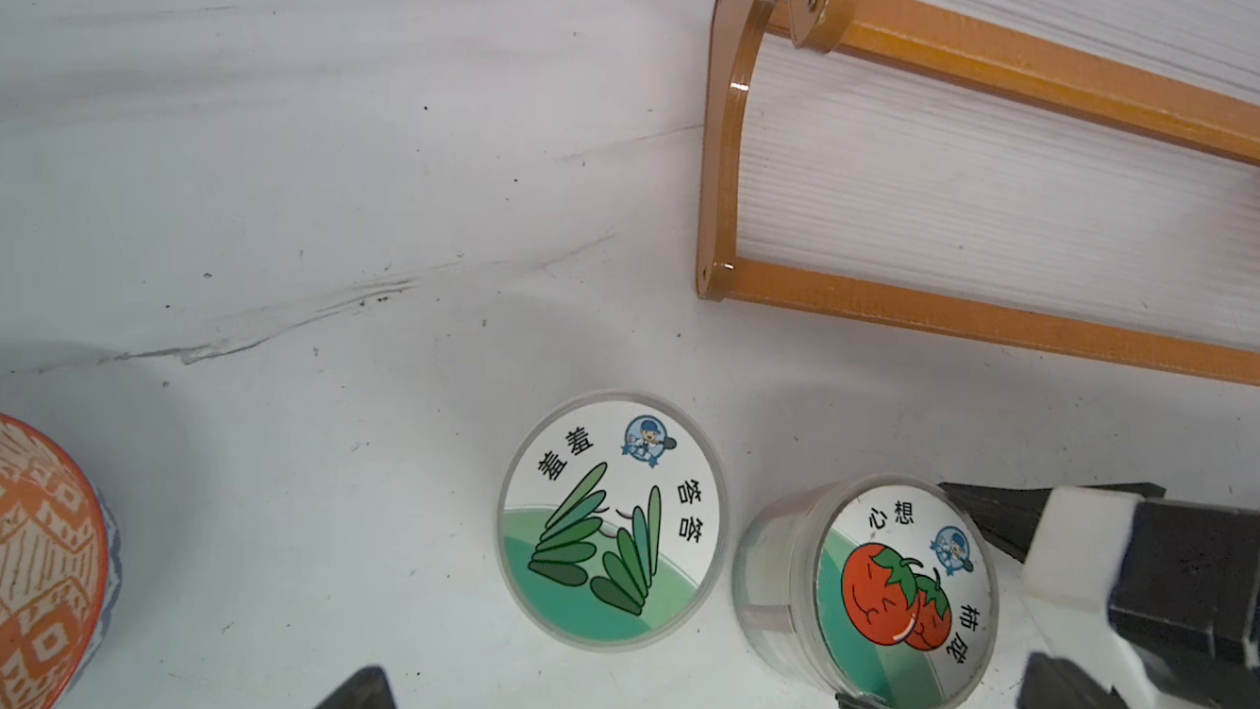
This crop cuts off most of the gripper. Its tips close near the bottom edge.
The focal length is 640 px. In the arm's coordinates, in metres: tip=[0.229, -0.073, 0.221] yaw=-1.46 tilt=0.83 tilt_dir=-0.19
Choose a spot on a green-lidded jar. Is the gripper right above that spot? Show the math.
Green-lidded jar: at (612, 520)
Where the gripper would land: (585, 614)
Offset right in the picture ≈ 0.007 m
Offset up in the picture ≈ 0.027 m
Picture right, in the arm's axes = (cos(yaw), sin(yaw)) = (cos(-1.46), sin(-1.46)) = (0.111, -0.994)
Picture up, in the arm's axes = (-sin(yaw), cos(yaw)) = (0.994, 0.111)
Move = offset right * picture right + offset up * picture up = 0.007 * (0.111, -0.994) + 0.027 * (0.994, 0.111) = (0.028, -0.004) m
New position = tip + move = (0.229, -0.073) + (0.028, -0.004) = (0.257, -0.077) m
Distance to move = sqrt(0.028^2 + (-0.004)^2) = 0.028 m
Lined up (within 0.02 m)? 0.028 >= 0.02, so no
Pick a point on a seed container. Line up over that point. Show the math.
Seed container: at (904, 593)
Where the gripper would land: (585, 614)
Offset right in the picture ≈ 0.116 m
Offset up in the picture ≈ 0.004 m
Picture right, in the arm's axes = (cos(yaw), sin(yaw)) = (cos(-1.46), sin(-1.46)) = (0.111, -0.994)
Picture up, in the arm's axes = (-sin(yaw), cos(yaw)) = (0.994, 0.111)
Move = offset right * picture right + offset up * picture up = 0.116 * (0.111, -0.994) + 0.004 * (0.994, 0.111) = (0.017, -0.115) m
New position = tip + move = (0.229, -0.073) + (0.017, -0.115) = (0.246, -0.188) m
Distance to move = sqrt(0.017^2 + (-0.115)^2) = 0.116 m
Lined up before moving (within 0.02 m)? 0.116 >= 0.02, so no
